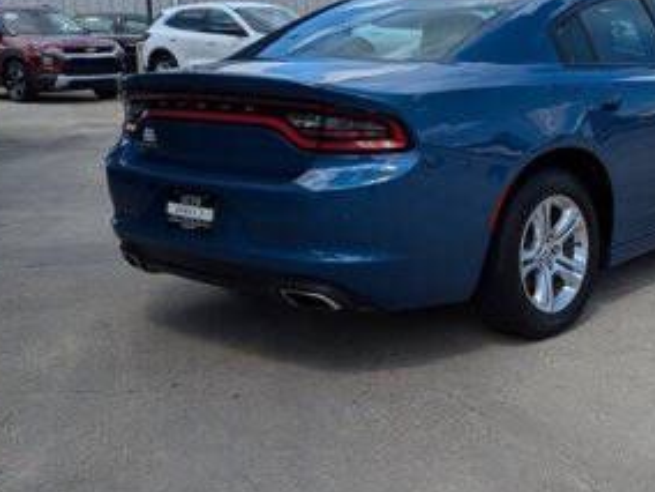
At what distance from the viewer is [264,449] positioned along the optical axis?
3818 millimetres

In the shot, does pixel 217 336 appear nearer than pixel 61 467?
No

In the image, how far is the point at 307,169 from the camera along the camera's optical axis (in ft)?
13.8

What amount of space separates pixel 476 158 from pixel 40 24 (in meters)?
16.0

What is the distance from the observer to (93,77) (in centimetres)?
1830

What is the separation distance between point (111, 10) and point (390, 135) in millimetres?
26326

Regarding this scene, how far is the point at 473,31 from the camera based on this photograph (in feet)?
15.9

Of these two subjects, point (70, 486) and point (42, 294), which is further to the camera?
point (42, 294)

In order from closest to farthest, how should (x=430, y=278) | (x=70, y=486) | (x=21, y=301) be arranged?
(x=70, y=486) < (x=430, y=278) < (x=21, y=301)

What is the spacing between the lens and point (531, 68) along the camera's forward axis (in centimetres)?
472

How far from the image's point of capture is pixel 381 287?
13.9ft

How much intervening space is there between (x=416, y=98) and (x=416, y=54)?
72 centimetres

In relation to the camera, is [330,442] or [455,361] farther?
[455,361]

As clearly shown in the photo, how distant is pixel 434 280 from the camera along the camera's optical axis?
4338 millimetres

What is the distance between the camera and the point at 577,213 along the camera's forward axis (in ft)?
15.7

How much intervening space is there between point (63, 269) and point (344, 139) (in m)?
2.80

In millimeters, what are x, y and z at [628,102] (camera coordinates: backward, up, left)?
(-4970, 654, -1375)

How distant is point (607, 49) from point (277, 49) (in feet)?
5.18

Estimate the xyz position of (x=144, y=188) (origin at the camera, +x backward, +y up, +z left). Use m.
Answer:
(-4.84, 0.25, 0.76)

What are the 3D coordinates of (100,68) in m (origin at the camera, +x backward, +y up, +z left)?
(-18.37, 2.85, 3.59)

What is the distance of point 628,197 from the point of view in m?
5.06

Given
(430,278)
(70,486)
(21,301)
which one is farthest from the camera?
(21,301)

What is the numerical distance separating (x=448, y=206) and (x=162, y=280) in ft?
7.30
